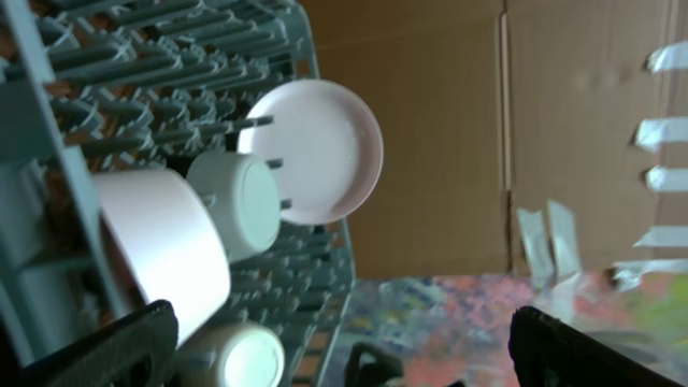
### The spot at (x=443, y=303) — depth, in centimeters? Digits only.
93.7

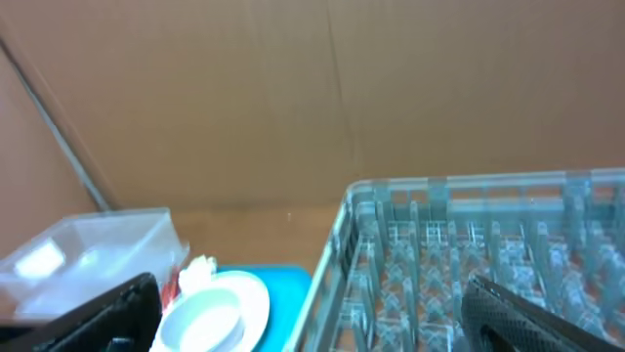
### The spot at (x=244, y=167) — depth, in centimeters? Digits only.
75.6

